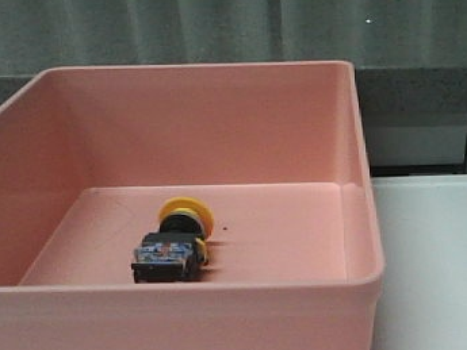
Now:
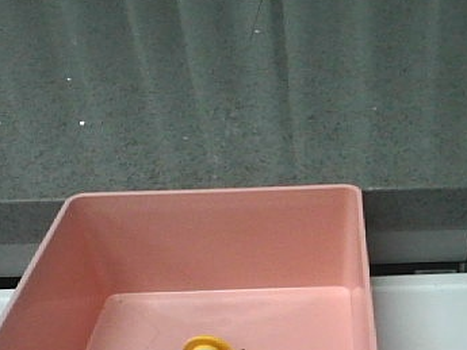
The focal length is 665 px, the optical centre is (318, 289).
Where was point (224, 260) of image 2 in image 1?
[207, 147]
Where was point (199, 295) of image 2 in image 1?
[181, 188]
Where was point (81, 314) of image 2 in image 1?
[52, 189]
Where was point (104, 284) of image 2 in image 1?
[79, 174]
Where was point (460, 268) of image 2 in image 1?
[458, 170]
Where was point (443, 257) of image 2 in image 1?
[440, 159]
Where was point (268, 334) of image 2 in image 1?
[253, 218]
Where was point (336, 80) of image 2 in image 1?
[329, 6]
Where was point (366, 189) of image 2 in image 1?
[358, 68]
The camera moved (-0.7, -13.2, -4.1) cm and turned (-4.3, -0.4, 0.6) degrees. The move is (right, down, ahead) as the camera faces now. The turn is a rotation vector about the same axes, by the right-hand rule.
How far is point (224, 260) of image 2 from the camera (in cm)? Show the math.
Same point in image 1: (207, 147)
Lens distortion: small
With the camera's turn undone = (207, 147) rotated by (4.3, 0.4, -0.6) degrees = (208, 95)
Disparity in y = 95 − 260 = -165 px
Pixels from centre = 95 − 289 = -194 px
Depth = (focal length × move down − pixels from centre × move ahead) ÷ disparity = (665 × (-13.2) − (-194) × (-4.1)) ÷ (-165) = (-8778 − 795.4) ÷ (-165) = -9573.4 ÷ (-165) = 58.0 cm
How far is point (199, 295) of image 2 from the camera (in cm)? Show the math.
Same point in image 1: (181, 188)
Lens distortion: small
With the camera's turn undone = (181, 188) rotated by (4.3, 0.4, -0.6) degrees = (183, 138)
Disparity in y = 138 − 295 = -157 px
Pixels from centre = 138 − 289 = -151 px
Depth = (focal length × move down − pixels from centre × move ahead) ÷ disparity = (665 × (-13.2) − (-151) × (-4.1)) ÷ (-157) = (-8778 − 619.1) ÷ (-157) = -9397.1 ÷ (-157) = 59.9 cm
